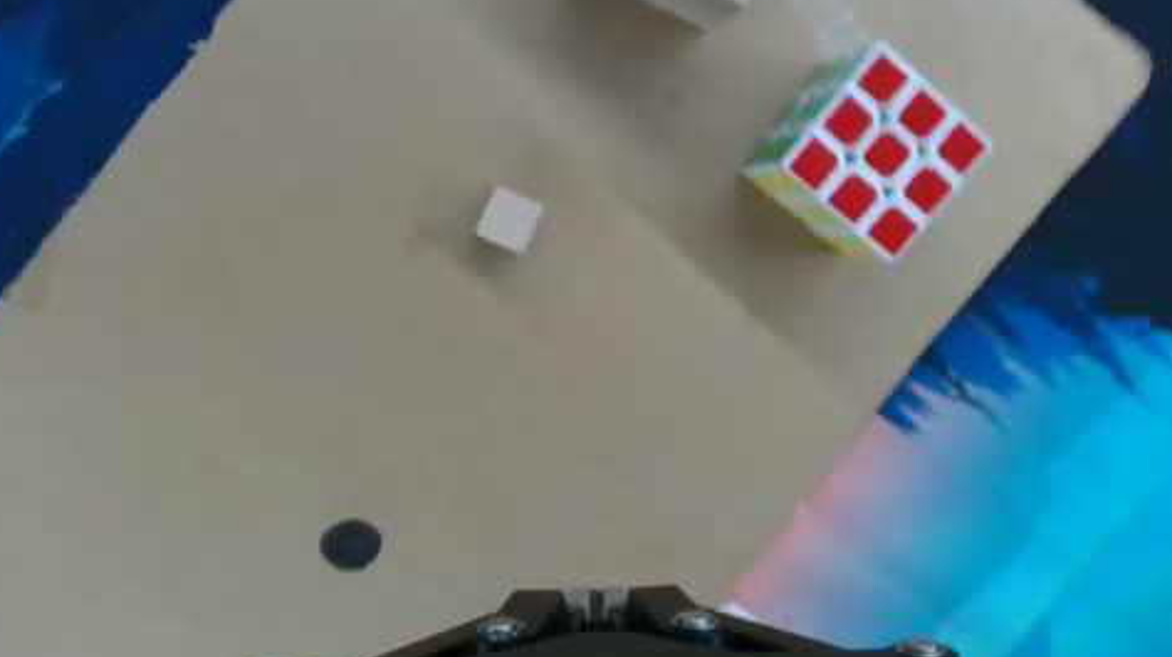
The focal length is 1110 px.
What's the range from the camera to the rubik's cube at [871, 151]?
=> Roughly 15.1 inches.
